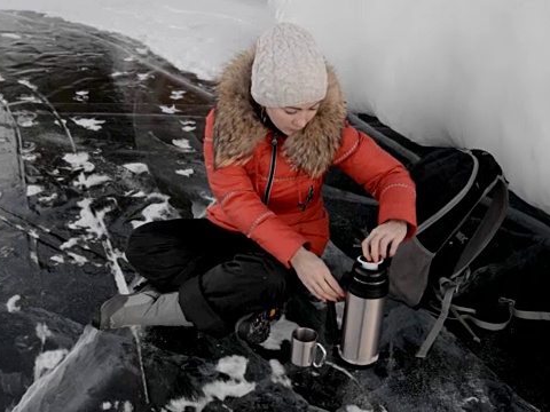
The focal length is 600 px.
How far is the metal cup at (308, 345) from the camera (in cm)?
223.5
